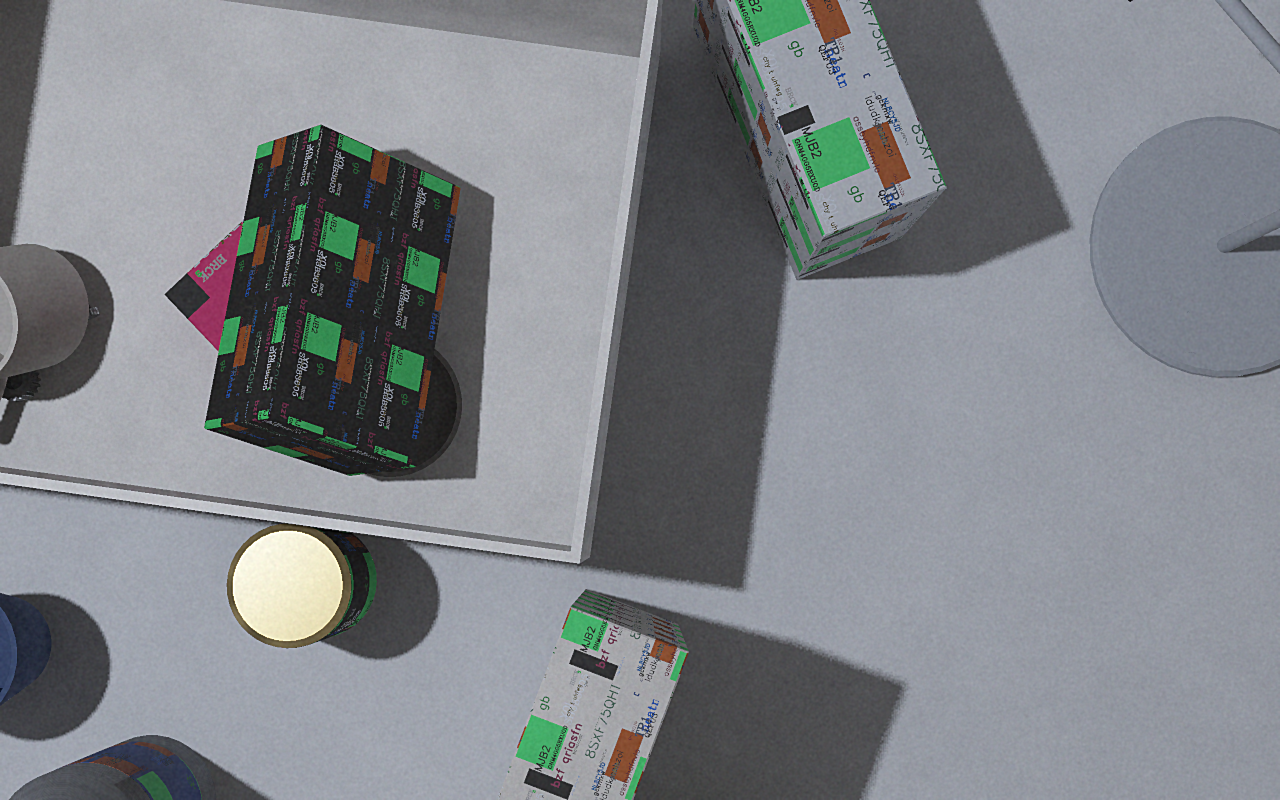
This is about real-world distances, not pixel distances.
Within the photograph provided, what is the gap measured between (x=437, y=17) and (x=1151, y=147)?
0.42 meters

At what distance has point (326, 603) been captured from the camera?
1.16m

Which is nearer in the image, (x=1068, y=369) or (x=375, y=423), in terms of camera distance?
(x=375, y=423)

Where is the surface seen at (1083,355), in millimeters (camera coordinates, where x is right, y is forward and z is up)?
(260, 1294, 26)

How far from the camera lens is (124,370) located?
1290 mm

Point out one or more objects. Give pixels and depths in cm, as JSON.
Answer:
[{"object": "box", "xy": [334, 304], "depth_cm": 117.7}]

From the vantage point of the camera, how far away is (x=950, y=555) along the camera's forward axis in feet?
4.22

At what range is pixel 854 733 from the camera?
128.1 cm

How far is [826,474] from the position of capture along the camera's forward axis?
1.29 m

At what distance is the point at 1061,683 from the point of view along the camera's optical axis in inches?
50.51

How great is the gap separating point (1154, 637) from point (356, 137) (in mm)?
551

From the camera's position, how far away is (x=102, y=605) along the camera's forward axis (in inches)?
50.62

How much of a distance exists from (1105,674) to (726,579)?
0.745ft

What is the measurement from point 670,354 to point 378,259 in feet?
0.63

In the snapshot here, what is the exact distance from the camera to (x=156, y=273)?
4.244 feet

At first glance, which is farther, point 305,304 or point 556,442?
point 556,442

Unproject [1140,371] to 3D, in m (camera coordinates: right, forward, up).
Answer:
(0.293, 1.293, 0.017)
